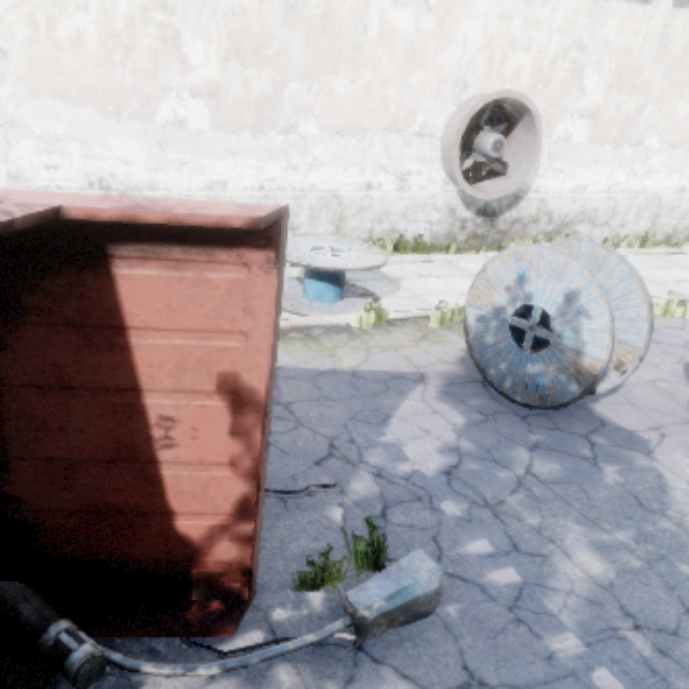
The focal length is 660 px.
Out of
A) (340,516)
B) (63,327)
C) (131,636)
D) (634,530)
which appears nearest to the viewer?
(63,327)

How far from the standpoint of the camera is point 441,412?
8515 millimetres

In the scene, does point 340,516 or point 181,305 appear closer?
point 181,305

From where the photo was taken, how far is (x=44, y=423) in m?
4.10

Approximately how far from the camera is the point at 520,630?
533 cm

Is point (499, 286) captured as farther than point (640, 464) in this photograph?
Yes

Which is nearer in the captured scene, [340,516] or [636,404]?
[340,516]

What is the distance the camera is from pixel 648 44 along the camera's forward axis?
16010mm

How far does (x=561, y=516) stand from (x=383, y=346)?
413 cm

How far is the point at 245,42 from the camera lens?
1212 cm

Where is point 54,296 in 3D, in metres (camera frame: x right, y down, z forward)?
(-1.74, -0.28, 3.79)

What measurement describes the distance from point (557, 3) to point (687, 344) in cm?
766

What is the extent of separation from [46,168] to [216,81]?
3.47 m

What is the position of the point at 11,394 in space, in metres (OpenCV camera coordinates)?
(-2.13, 0.32, 3.98)

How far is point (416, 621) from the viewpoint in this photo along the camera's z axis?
5.23 m

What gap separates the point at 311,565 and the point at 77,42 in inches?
389

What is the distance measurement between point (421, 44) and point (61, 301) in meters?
11.8

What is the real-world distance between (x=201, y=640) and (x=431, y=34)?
41.0ft

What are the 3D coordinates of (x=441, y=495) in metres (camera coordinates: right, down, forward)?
(0.95, 1.55, 6.86)

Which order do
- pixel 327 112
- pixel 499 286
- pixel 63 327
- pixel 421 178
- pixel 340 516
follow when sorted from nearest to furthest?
1. pixel 63 327
2. pixel 340 516
3. pixel 499 286
4. pixel 327 112
5. pixel 421 178

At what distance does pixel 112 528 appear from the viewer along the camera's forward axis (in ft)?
14.8

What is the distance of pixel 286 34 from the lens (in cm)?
1239

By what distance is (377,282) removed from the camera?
43.3 ft
